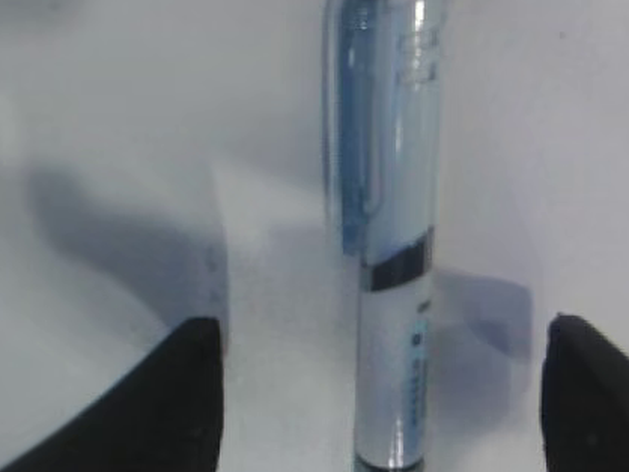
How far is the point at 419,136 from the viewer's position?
10.8cm

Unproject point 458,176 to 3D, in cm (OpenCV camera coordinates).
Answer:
(2.3, -1.0, 11.8)

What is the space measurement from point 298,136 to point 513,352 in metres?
0.052

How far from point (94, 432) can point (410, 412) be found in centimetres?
5.3

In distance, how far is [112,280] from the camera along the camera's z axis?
127 millimetres

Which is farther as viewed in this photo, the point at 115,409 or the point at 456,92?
the point at 456,92

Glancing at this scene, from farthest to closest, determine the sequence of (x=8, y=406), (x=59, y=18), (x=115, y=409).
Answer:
(x=8, y=406), (x=59, y=18), (x=115, y=409)

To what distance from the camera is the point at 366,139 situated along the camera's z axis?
11.0 centimetres

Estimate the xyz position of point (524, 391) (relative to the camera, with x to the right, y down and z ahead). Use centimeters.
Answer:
(3.6, 2.7, 12.9)

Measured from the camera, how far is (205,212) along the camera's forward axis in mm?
122

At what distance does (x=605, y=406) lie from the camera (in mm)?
91

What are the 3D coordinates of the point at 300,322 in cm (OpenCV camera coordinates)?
(-0.2, 1.5, 12.8)

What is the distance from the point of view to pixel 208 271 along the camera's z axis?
12.6 cm

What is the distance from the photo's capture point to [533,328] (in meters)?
0.125

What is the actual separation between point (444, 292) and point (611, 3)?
0.174ft

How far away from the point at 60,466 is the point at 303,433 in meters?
0.060

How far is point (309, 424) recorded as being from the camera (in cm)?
13.5

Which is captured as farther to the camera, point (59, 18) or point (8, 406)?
point (8, 406)

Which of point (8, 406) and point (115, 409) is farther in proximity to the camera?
point (8, 406)

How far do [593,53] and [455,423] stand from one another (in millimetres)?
68

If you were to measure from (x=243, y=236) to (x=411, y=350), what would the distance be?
3.3 cm

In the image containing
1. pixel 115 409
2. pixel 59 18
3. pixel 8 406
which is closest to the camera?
pixel 115 409

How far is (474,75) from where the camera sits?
0.370 ft
